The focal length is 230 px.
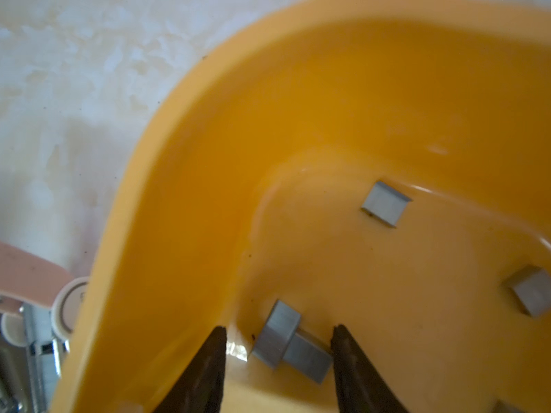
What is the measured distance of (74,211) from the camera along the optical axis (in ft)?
0.411

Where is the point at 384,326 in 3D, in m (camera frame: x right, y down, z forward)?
(0.047, 0.048, 0.098)

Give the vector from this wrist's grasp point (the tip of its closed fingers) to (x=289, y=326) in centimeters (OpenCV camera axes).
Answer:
(0.6, -0.2, 0.6)

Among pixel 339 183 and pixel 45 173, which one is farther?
pixel 45 173

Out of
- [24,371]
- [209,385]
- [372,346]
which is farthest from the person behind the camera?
[24,371]

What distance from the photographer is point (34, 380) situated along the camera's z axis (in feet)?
0.337

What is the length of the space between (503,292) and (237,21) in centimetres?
16.3

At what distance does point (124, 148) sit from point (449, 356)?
176 millimetres

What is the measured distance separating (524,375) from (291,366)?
0.302ft

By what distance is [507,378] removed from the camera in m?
0.091

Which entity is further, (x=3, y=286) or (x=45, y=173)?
(x=45, y=173)

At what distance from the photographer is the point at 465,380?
0.093 m

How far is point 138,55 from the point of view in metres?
0.122

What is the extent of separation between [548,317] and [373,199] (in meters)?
0.078

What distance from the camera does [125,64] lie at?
4.86 inches

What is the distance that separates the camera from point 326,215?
0.338 feet

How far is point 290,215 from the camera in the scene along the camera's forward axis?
0.346 feet

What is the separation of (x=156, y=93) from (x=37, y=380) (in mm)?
135

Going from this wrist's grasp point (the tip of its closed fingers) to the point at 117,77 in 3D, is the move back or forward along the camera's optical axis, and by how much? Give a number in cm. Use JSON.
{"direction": "forward", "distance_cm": 3.0}

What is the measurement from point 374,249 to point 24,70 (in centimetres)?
20.8

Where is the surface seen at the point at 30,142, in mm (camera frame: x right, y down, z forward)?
(-137, -34, 131)

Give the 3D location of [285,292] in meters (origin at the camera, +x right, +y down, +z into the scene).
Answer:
(0.005, 0.036, 0.104)

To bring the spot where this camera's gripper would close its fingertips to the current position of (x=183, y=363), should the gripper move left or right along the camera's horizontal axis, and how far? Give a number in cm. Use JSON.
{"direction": "left", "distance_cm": 3.2}

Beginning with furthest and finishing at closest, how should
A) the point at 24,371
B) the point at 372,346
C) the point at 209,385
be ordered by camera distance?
the point at 24,371, the point at 372,346, the point at 209,385

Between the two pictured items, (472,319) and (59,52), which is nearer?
(472,319)

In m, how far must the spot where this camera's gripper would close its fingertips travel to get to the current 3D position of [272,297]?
0.016

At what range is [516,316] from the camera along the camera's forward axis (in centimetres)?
9.0
